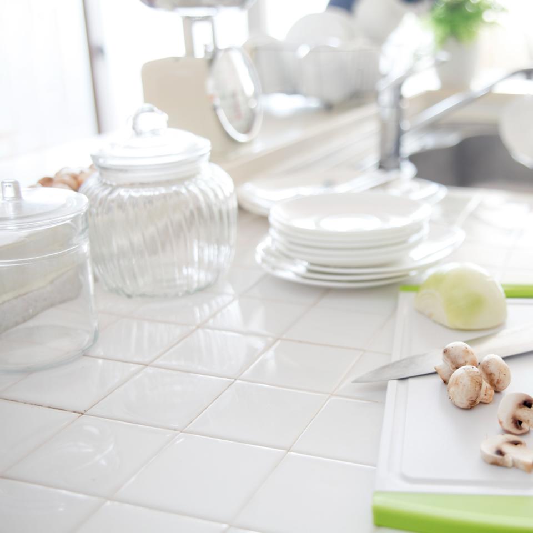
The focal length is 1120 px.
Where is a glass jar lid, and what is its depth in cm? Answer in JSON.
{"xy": [152, 145], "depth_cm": 127.2}
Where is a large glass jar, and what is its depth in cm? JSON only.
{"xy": [159, 211], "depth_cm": 128.7}
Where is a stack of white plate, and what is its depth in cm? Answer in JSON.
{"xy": [352, 240], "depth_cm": 129.0}
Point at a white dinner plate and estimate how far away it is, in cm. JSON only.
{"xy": [411, 262], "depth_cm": 131.6}
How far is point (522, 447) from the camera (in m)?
0.96
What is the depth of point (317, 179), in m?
1.75
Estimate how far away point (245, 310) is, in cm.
128.1
